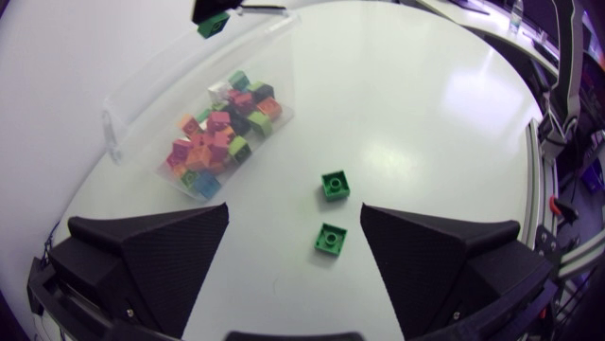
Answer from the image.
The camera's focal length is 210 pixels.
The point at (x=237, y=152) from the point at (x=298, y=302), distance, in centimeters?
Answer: 22.4
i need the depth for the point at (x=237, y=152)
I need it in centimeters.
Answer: 31.1
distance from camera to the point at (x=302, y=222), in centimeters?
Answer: 27.1
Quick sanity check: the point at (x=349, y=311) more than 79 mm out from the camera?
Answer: yes
